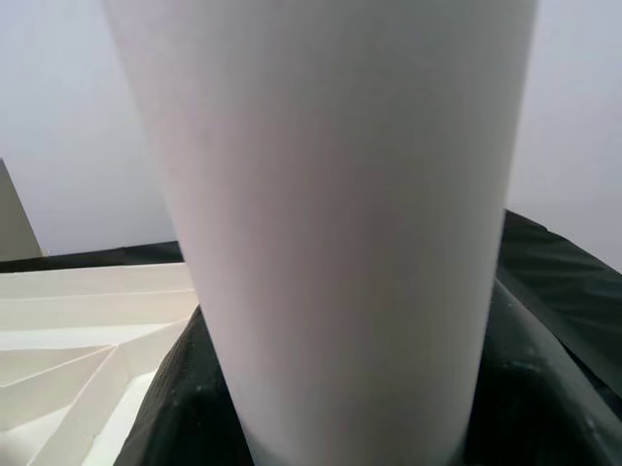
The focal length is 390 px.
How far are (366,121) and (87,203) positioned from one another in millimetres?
511

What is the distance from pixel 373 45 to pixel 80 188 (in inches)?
20.25

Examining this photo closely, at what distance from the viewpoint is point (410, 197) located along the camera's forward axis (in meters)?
0.046

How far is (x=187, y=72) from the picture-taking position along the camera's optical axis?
0.043 metres

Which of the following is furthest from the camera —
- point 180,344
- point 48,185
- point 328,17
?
point 48,185

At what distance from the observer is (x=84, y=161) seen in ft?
1.509

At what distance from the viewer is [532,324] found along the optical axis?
67 millimetres

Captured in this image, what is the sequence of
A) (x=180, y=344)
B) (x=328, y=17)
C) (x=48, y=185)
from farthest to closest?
1. (x=48, y=185)
2. (x=180, y=344)
3. (x=328, y=17)

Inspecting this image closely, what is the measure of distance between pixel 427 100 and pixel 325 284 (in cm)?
2.5

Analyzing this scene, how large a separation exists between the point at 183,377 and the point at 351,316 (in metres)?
0.029

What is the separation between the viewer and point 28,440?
25.0 centimetres

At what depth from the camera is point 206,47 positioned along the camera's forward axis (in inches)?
1.61

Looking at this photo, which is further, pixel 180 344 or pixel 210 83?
pixel 180 344

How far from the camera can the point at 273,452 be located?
0.060m

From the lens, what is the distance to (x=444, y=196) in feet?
0.156

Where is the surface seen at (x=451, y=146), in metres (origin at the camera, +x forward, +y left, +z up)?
(0.045, -0.016, 0.010)

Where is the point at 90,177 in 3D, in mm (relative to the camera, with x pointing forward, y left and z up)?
(464, 262, 61)

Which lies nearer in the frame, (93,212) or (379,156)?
(379,156)

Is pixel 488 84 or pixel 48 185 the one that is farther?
pixel 48 185

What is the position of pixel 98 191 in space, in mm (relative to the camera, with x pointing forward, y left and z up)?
(468, 255, 44)

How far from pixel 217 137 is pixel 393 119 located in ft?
0.065

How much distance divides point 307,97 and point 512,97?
0.026 meters

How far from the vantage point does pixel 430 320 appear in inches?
2.16
